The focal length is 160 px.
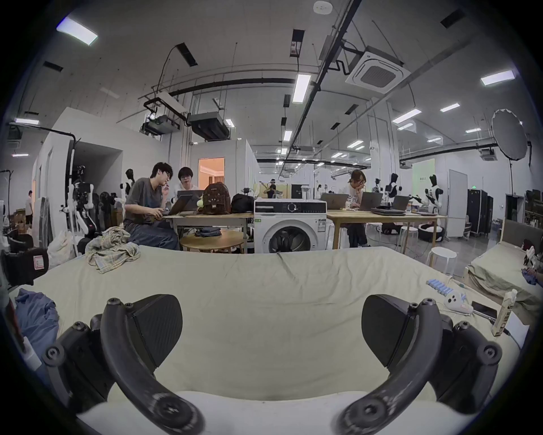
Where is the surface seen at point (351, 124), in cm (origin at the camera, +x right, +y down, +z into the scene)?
(350.8, -408.4, 574.1)

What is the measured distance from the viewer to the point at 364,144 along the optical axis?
6.137 metres

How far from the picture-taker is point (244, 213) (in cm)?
134.3

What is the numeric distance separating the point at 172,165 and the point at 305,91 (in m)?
4.956

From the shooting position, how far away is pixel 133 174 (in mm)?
2592

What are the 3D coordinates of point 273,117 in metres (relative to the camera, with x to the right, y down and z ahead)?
(0.117, -4.827, 6.805)

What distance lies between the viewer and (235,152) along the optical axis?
572.2 centimetres

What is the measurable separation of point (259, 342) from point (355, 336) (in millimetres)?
220

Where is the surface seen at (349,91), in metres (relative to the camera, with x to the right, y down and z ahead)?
(2.974, -4.808, 4.448)

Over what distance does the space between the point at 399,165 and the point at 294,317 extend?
714.3 centimetres

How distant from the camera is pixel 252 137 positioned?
7476 millimetres

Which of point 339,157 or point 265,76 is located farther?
point 339,157

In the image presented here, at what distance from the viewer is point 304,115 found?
4.595 metres

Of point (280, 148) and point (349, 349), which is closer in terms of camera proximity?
point (349, 349)

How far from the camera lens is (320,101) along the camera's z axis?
547.9 cm

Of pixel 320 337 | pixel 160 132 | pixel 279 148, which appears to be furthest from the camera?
pixel 279 148

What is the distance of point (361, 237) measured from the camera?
5.889 feet

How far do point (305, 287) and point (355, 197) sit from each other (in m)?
1.784

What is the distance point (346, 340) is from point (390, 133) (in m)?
7.391

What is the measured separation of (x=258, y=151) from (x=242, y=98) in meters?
2.906

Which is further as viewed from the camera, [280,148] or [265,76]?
[280,148]

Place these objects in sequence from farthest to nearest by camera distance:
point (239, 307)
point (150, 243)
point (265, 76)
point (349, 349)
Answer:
1. point (265, 76)
2. point (150, 243)
3. point (239, 307)
4. point (349, 349)

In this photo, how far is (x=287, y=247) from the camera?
131.6 centimetres
